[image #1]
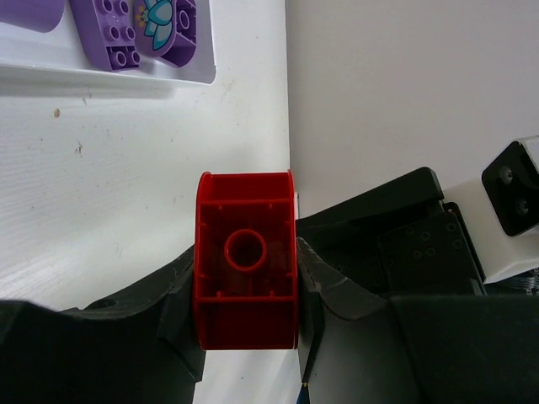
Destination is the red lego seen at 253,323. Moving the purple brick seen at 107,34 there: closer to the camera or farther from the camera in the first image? closer
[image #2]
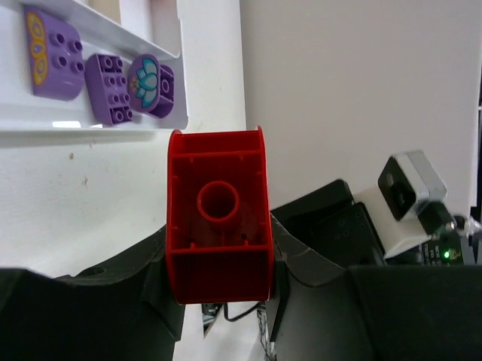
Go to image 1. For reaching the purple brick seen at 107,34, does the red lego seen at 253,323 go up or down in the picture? up
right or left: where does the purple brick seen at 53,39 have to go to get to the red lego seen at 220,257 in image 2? right
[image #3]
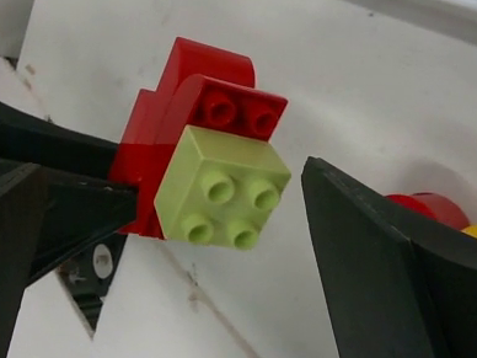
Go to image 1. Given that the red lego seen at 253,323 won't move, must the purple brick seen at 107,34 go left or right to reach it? right
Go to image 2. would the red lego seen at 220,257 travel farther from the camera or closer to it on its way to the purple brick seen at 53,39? farther
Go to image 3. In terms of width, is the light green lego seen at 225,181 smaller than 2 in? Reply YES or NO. YES
